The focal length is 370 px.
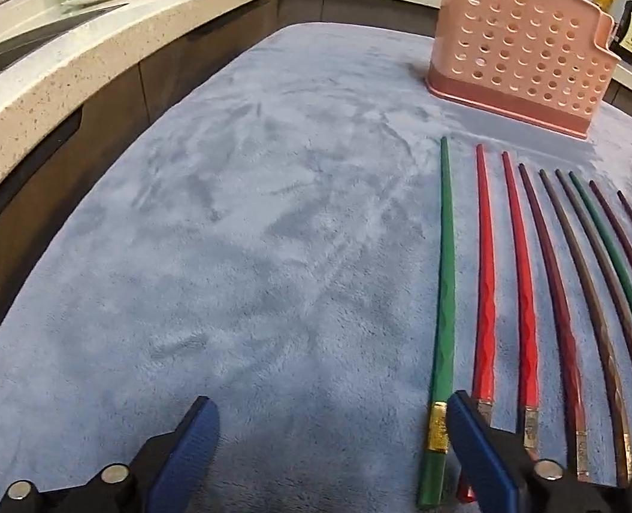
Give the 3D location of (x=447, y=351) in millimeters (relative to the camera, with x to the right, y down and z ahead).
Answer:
(54, 38, 141)

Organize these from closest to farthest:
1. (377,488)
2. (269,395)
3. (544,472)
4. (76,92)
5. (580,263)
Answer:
1. (544,472)
2. (377,488)
3. (269,395)
4. (580,263)
5. (76,92)

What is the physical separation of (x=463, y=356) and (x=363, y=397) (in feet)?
0.15

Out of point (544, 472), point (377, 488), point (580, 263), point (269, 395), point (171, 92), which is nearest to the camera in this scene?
point (544, 472)

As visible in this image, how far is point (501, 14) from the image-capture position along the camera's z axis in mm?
236

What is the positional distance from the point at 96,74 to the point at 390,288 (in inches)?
10.82

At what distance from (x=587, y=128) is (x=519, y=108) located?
0.09 metres

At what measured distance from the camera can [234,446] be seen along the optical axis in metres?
0.11

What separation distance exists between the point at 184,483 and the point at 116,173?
0.20 metres

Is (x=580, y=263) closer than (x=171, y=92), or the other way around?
(x=580, y=263)

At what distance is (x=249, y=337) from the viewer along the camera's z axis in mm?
143

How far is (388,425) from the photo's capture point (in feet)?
0.40

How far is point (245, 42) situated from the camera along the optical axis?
1.771 feet

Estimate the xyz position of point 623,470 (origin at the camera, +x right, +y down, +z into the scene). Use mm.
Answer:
(137, 90, 98)

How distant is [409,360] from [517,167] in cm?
19.0

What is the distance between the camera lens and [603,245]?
0.20 m

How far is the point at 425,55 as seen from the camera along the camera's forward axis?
1.321 feet

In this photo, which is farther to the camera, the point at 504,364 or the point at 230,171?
the point at 230,171

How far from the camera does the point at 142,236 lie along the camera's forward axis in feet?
0.58

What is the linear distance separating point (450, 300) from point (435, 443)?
0.07m

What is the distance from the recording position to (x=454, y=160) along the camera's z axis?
23.7 cm

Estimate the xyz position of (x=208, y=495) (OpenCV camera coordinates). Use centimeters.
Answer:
(-3.8, 8.0, 10.2)
